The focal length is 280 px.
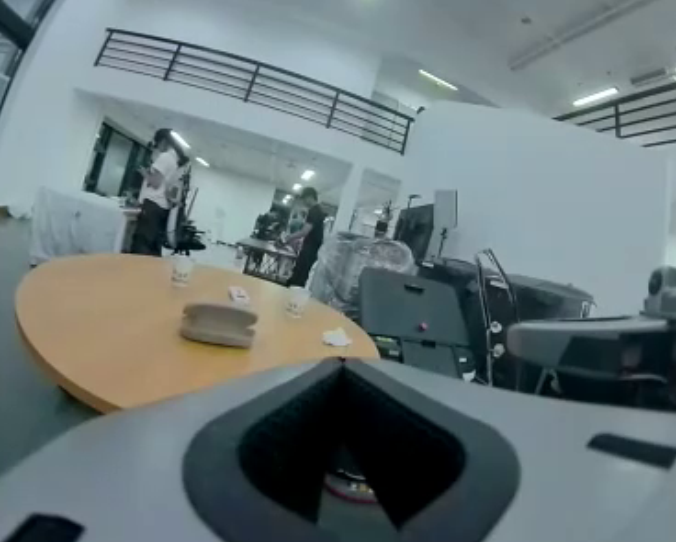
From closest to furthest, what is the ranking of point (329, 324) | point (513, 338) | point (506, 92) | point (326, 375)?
point (326, 375)
point (513, 338)
point (329, 324)
point (506, 92)

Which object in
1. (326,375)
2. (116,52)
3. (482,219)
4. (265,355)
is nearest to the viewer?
(326,375)

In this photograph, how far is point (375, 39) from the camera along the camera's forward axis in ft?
12.896

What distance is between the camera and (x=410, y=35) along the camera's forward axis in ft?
12.490

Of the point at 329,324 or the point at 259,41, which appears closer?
the point at 329,324

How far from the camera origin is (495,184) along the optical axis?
8.080 ft

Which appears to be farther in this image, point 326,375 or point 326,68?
point 326,68

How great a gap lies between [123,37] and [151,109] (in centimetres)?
155.7

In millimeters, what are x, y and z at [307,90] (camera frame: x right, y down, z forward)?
(-495, -2890, 3853)

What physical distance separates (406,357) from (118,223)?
242.2cm

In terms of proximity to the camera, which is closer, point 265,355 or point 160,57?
point 265,355

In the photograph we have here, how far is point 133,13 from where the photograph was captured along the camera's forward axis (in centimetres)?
290.7

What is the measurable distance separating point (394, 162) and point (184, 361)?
4.539m

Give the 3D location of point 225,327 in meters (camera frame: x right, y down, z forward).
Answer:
(-0.243, 0.129, 0.585)

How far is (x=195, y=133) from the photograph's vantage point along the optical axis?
13.856 ft

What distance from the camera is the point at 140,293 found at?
65.6cm

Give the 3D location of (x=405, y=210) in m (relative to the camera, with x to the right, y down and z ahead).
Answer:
(0.837, -0.738, 3.323)

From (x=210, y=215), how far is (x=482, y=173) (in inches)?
208.28

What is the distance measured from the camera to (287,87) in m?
3.836

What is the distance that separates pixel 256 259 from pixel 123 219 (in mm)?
2501

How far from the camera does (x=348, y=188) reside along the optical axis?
168.53 inches

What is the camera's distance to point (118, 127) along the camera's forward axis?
169.86 inches

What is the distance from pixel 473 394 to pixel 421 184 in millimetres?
4007
